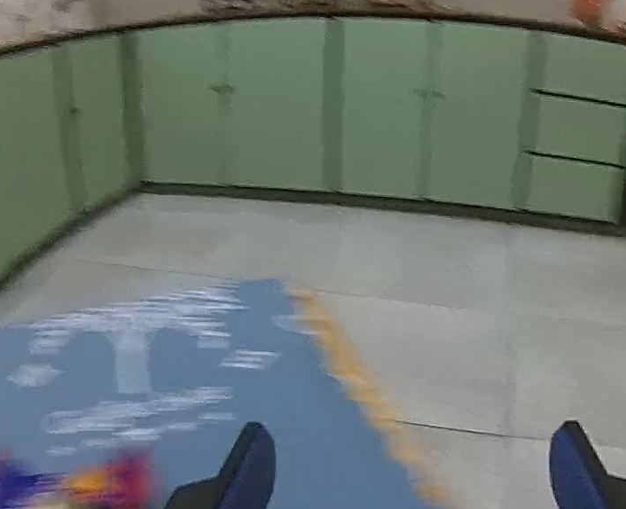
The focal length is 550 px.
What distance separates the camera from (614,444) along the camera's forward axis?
930mm

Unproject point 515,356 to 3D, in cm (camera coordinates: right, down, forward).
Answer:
(48.5, 24.6, 123.1)

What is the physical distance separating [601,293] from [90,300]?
1564mm

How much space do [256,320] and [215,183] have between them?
1.936 m

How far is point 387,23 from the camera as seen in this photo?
183.0 cm

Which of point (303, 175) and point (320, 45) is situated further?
point (303, 175)

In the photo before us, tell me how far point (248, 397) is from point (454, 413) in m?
0.802

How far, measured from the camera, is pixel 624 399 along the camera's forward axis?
3.439ft

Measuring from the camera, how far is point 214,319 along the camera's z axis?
0.468 meters

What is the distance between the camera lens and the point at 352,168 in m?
2.105

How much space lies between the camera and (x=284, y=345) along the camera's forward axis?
43.2cm

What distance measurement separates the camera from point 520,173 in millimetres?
1894

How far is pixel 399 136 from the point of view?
198.8cm

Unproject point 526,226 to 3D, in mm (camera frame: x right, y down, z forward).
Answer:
(806, -115, 1961)

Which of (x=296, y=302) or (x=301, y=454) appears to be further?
(x=296, y=302)

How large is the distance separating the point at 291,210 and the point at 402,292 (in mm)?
758

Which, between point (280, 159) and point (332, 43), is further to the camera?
point (280, 159)

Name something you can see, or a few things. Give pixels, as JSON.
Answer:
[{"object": "small blue-purple wrapper", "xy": [56, 487]}]
